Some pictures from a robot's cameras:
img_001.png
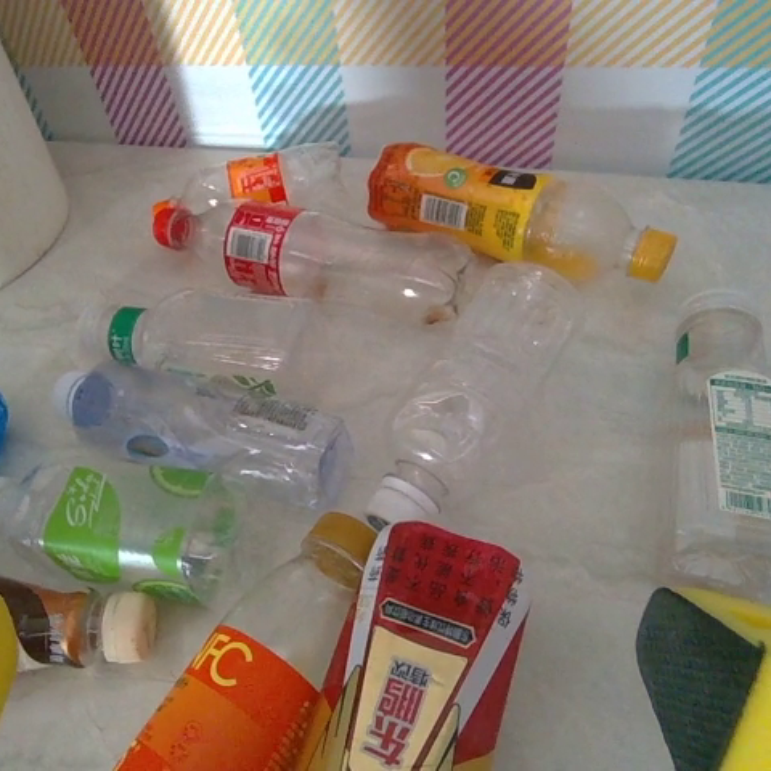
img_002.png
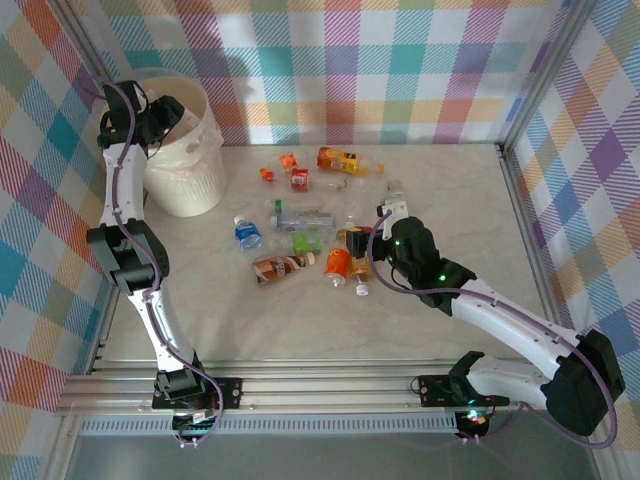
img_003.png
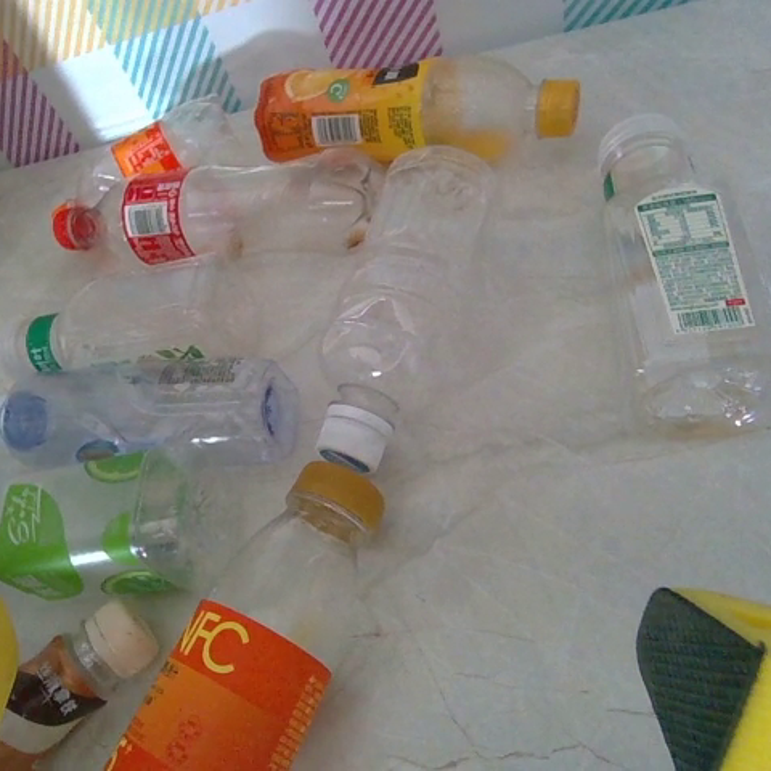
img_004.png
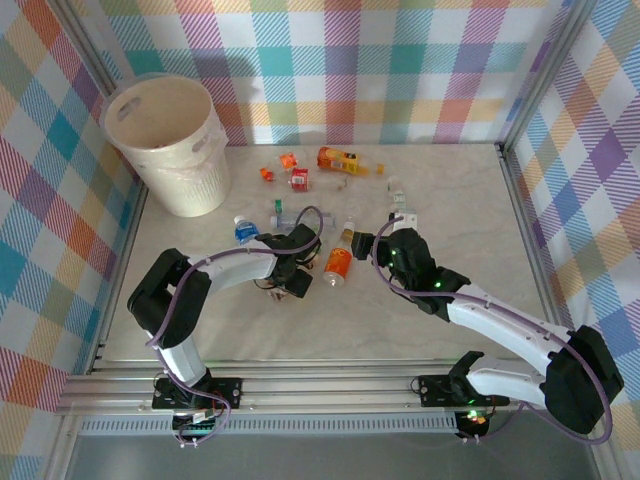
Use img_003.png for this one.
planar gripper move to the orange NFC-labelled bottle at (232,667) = Left by 3 centimetres and down by 11 centimetres.
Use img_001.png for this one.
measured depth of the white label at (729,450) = 27 centimetres.
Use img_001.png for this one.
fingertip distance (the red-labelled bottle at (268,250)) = 35 centimetres.
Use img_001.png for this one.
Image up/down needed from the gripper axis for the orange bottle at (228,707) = Down.
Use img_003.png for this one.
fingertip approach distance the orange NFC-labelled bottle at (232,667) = 8 centimetres.
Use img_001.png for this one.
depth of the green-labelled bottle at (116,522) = 29 centimetres.
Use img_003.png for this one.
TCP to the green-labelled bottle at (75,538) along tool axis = 15 centimetres.
